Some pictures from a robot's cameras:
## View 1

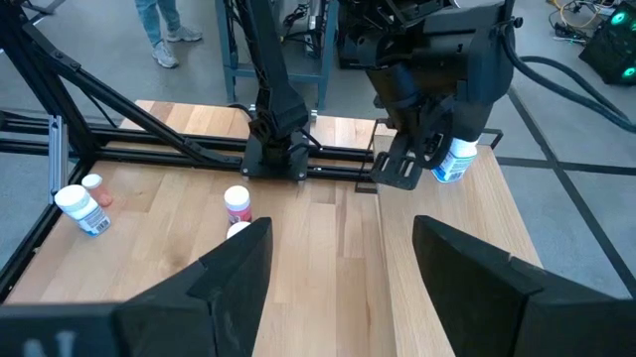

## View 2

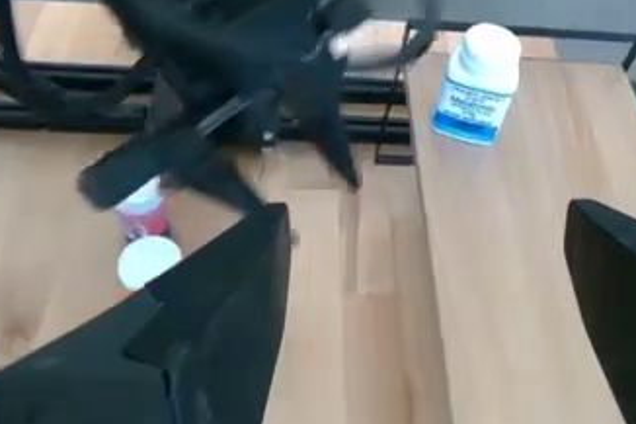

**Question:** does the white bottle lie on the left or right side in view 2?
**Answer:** right

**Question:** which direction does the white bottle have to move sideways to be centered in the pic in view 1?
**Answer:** right

